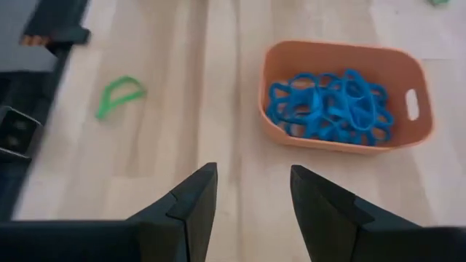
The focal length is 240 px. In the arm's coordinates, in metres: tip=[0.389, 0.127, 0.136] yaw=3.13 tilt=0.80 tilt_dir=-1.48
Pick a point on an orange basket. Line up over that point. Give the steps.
Orange basket: pixel (387, 66)
Going straight down, the gripper lands at: (257, 209)
Gap right in the image ≈ 0.142 m
Gap up in the image ≈ 0.140 m
Image right, in the arm's axes = (cos(yaw), sin(yaw)) = (cos(3.13), sin(3.13)) = (-1.000, 0.012)
Image up, in the arm's axes = (-sin(yaw), cos(yaw)) = (-0.012, -1.000)
Move = gap right × image right + gap up × image up = 0.142 × (-1.000, 0.012) + 0.140 × (-0.012, -1.000) = (-0.144, -0.138) m
Target = tip + move = (0.389, 0.127) + (-0.144, -0.138) = (0.245, -0.011) m
Length of the move = √((-0.144)² + (-0.138)²) = 0.199 m
Lined up before the move (within 0.02 m)? 0.199 ≥ 0.02, so no
